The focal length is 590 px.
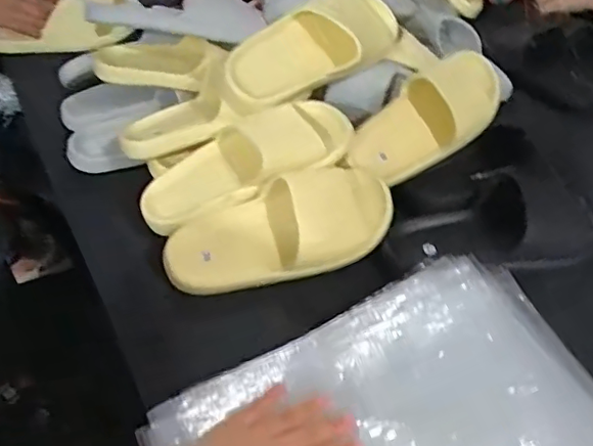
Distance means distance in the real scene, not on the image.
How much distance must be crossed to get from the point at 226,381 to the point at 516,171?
1.370 ft

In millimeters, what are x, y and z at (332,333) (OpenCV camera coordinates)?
(34, 103, 550)

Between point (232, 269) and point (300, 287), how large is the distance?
5.73 inches

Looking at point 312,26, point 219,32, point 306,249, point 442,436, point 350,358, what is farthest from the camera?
point 219,32

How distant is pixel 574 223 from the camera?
658mm

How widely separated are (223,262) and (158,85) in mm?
298

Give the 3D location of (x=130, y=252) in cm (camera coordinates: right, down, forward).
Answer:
(-19.6, 3.4, 70.2)

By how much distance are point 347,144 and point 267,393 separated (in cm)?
30.7

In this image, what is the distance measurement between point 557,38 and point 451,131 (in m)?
0.381

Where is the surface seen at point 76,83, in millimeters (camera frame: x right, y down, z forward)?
(-327, -207, 882)

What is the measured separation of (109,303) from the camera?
0.747 meters

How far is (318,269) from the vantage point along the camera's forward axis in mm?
631

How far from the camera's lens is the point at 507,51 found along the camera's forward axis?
99.9 centimetres

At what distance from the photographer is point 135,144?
2.386ft

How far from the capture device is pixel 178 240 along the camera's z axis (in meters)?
0.649

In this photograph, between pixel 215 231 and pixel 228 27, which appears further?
pixel 228 27

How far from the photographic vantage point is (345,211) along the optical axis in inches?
24.44

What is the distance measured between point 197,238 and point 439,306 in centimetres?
26.5

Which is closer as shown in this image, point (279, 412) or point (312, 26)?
point (279, 412)

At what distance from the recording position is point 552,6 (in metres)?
0.982

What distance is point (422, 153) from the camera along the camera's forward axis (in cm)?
73.7

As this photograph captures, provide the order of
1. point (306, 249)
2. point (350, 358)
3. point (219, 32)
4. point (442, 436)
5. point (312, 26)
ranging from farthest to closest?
point (219, 32)
point (312, 26)
point (306, 249)
point (350, 358)
point (442, 436)

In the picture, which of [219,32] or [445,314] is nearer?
[445,314]
